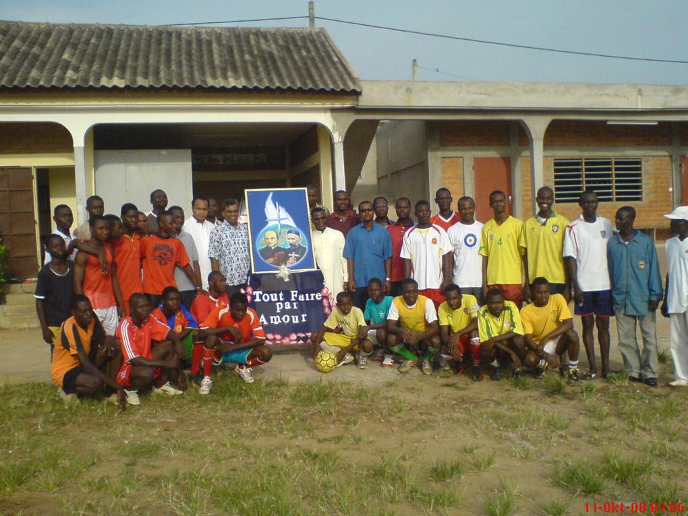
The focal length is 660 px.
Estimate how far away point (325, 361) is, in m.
6.863
